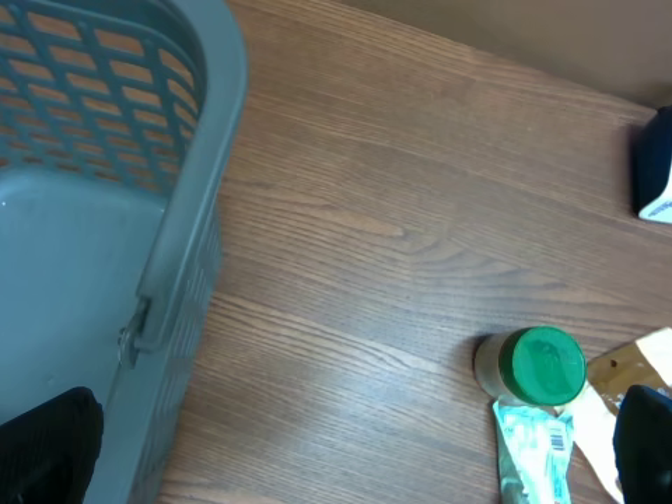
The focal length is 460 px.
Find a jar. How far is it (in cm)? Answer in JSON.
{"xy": [529, 359], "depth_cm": 37.6}
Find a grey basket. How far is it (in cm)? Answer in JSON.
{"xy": [31, 188], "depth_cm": 42.1}
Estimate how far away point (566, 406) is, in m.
0.443
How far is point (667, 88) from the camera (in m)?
0.528
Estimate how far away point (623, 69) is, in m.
0.522
